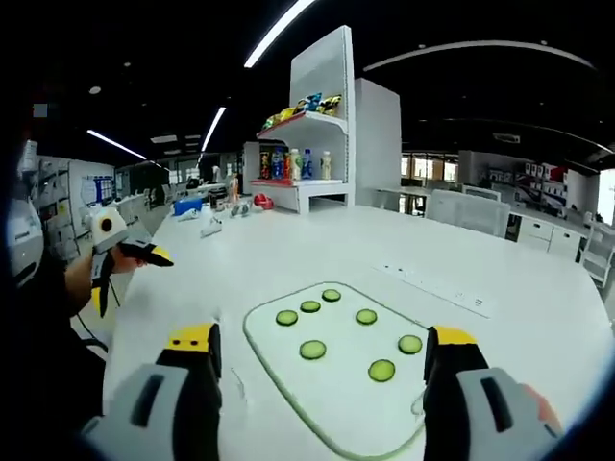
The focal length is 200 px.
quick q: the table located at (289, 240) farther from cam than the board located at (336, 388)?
yes

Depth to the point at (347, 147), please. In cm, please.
110.0 centimetres

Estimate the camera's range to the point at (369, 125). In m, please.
2.575 metres

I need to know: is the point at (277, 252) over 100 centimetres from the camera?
no

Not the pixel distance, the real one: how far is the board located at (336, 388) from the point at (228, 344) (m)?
0.157 metres

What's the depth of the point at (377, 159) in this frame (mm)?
2794 millimetres

